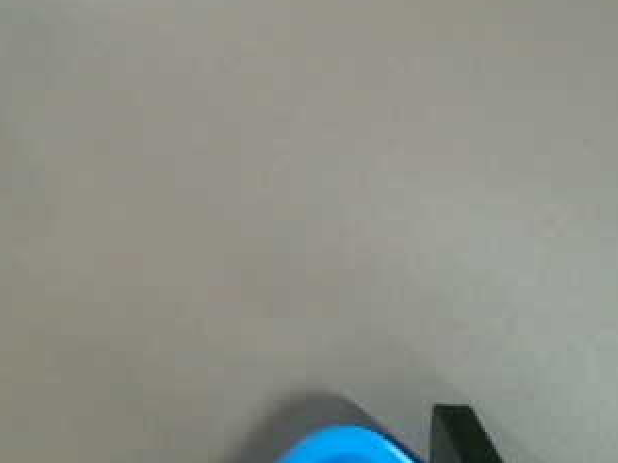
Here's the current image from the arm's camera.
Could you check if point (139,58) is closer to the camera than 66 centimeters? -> Yes.
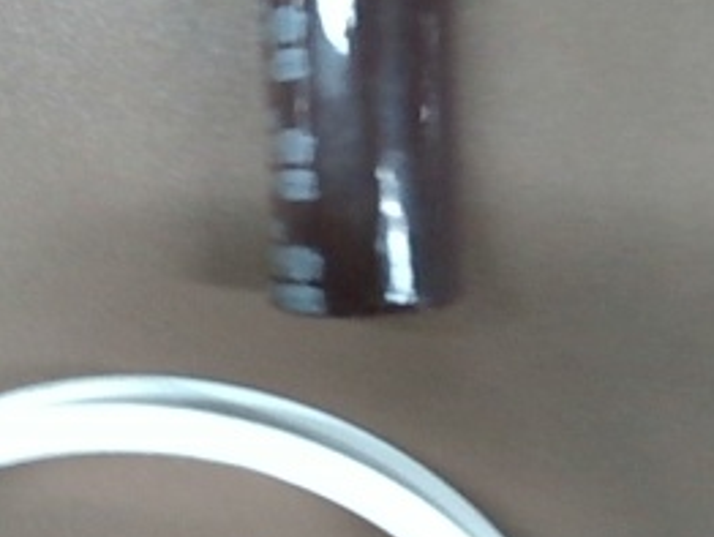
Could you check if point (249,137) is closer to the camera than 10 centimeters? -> No.
